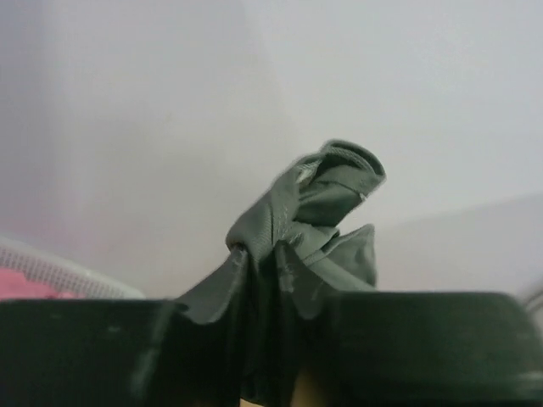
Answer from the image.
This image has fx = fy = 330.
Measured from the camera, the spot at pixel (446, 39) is 50.8 cm away.
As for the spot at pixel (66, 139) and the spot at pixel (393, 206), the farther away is the spot at pixel (393, 206).
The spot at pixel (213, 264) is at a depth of 68.3 cm.
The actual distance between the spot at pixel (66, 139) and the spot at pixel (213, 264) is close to 34.6 cm.
